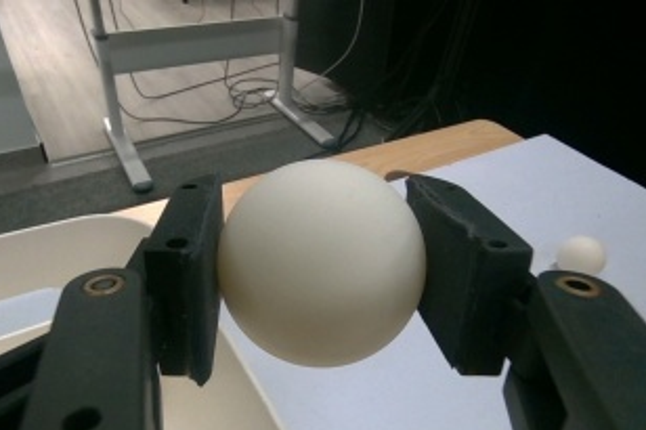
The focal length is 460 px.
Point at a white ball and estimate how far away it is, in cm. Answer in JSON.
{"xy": [319, 252], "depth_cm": 9.3}
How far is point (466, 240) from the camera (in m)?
0.085
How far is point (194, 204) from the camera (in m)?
0.098
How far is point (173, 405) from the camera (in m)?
0.292
